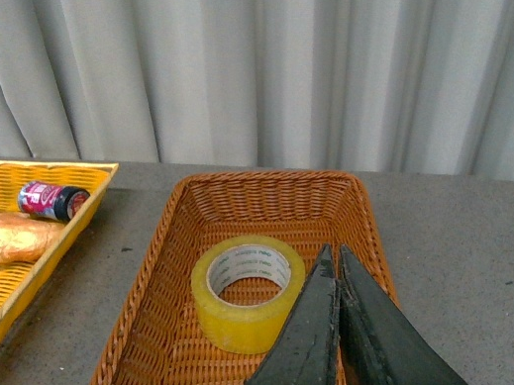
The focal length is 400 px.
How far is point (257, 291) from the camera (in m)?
0.427
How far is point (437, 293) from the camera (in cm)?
44.2
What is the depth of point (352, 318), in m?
0.080
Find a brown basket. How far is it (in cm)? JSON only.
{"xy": [157, 353], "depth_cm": 34.9}
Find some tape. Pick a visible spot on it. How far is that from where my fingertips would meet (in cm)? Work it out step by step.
Where the fingertips would meet: pixel (322, 253), depth: about 10.0 cm
Tape: pixel (213, 271), depth: about 38.9 cm
Forward = object depth - fingertip depth = 38.9 - 10.0 = 28.9 cm
Right of the fingertips: about -8.5 cm
Down from the fingertips: about 8.3 cm
Distance = sqrt(forward^2 + right^2 + down^2) = sqrt(28.9^2 + (-8.5)^2 + 8.3^2) = 31.2 cm
